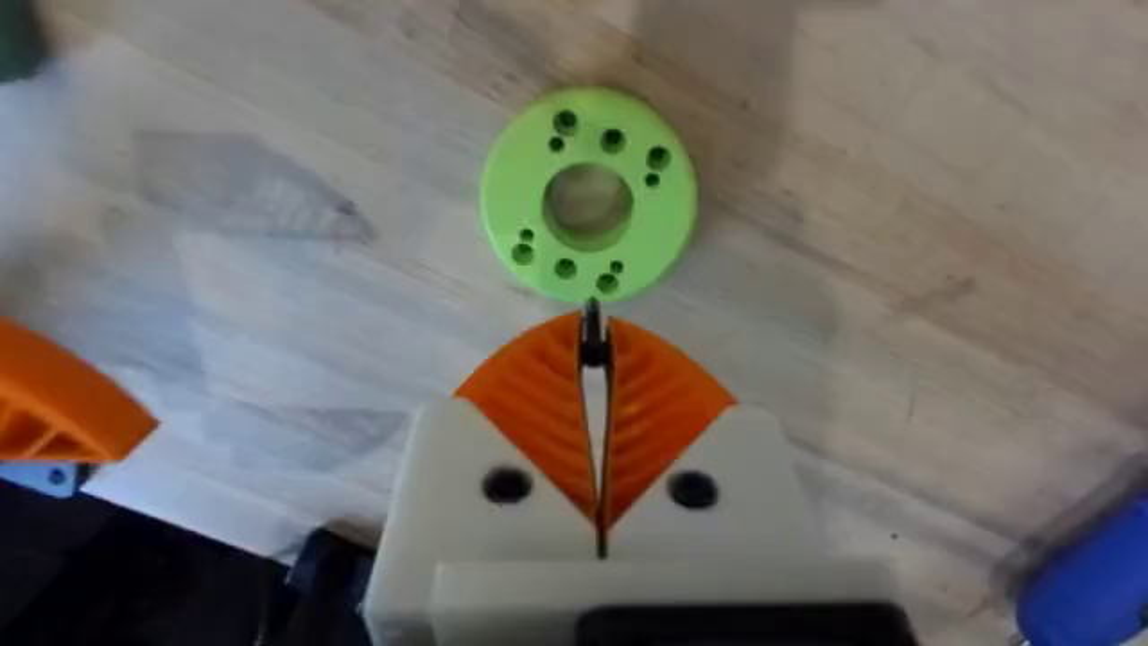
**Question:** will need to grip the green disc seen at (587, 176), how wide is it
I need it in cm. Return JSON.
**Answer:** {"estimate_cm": 8.6}

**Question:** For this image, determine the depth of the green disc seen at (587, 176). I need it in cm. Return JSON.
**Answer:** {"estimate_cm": 28.0}

